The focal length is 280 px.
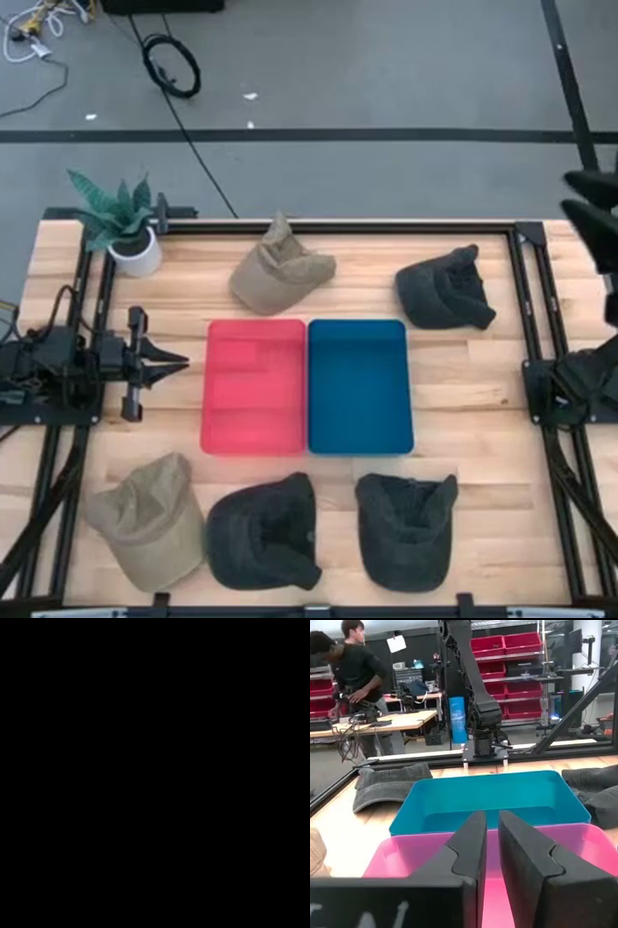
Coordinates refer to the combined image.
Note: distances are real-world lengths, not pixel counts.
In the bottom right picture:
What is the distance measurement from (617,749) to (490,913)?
653 millimetres

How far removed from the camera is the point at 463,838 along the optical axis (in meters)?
0.079

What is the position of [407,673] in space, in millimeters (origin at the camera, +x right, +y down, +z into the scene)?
(-953, -1684, 4664)

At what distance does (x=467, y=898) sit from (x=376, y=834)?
1.644 ft

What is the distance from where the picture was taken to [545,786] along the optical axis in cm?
52.5

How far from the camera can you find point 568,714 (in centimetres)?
76.5

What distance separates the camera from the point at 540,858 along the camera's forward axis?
0.219 feet

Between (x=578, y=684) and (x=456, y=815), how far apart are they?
4149 millimetres

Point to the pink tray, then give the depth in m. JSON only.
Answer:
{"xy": [594, 855], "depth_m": 0.326}

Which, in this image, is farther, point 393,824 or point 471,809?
point 471,809

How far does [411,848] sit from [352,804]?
0.348m

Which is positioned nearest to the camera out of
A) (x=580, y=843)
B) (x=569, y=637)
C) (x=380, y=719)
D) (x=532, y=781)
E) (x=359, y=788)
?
(x=580, y=843)

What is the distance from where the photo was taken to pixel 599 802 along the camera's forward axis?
43.0 cm

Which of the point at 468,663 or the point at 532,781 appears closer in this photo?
the point at 532,781

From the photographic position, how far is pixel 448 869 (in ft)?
0.201

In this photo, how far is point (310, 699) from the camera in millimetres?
4414

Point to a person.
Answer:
(350, 680)

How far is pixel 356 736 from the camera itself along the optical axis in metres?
2.185

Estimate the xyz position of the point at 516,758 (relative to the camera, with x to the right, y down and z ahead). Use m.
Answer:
(0.154, -0.044, 0.811)
